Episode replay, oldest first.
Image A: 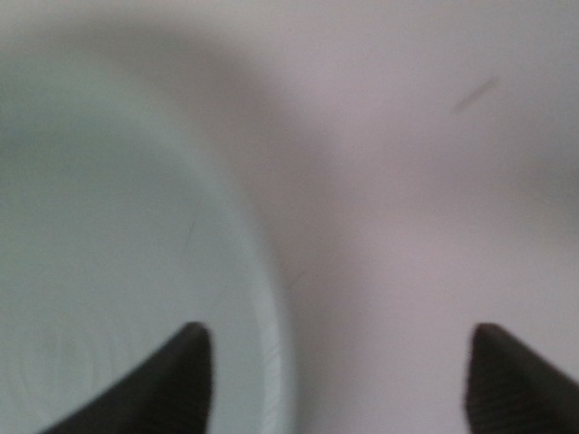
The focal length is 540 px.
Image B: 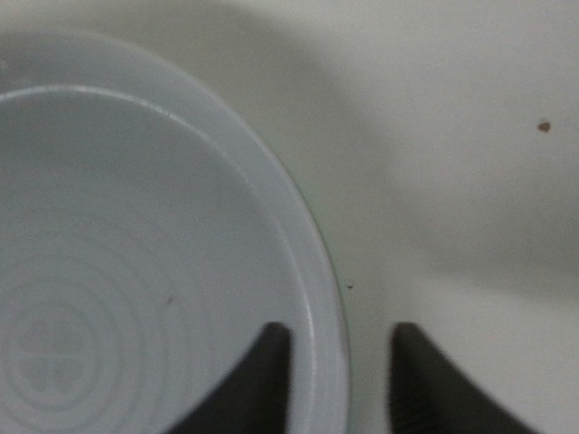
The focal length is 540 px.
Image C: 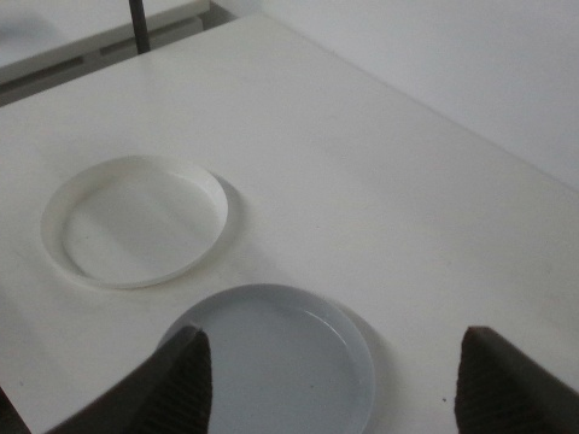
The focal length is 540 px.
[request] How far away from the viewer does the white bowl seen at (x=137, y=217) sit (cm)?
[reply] 60.4 centimeters
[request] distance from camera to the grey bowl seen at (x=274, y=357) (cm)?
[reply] 48.9 centimeters
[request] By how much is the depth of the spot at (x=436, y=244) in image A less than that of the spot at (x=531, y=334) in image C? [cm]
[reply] 34.0 centimeters
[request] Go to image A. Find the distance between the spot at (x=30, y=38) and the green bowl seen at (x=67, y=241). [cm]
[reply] 8.0 centimeters
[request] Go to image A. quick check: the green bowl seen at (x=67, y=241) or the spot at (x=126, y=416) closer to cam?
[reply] the spot at (x=126, y=416)
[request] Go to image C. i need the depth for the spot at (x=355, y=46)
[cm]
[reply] 81.2 centimeters
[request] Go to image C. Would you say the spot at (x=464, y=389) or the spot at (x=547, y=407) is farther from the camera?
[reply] the spot at (x=464, y=389)
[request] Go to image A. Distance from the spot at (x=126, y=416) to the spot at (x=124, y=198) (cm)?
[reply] 13.2 centimeters
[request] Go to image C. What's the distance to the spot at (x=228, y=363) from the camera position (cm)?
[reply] 48.5 centimeters
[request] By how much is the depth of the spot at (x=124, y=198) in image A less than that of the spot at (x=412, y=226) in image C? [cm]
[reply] 40.1 centimeters
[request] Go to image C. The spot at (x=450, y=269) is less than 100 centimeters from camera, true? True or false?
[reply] true
